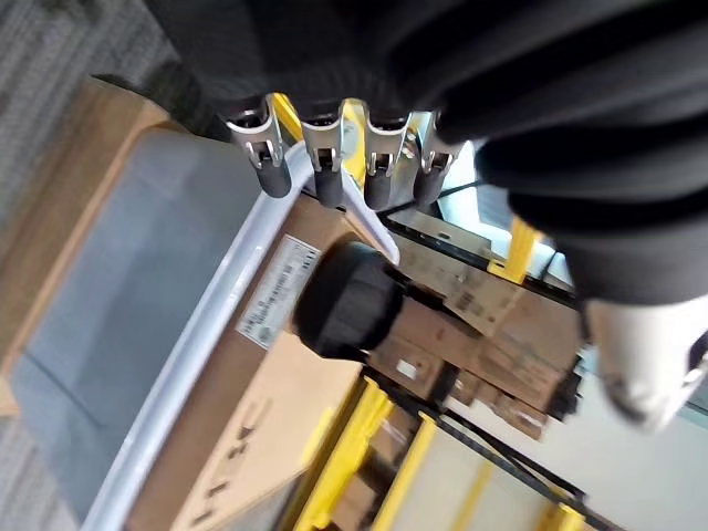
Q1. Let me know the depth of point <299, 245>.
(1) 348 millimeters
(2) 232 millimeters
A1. 1

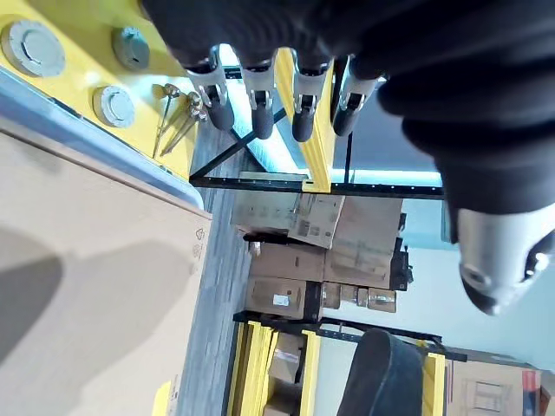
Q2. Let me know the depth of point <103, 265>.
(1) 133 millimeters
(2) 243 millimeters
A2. 2

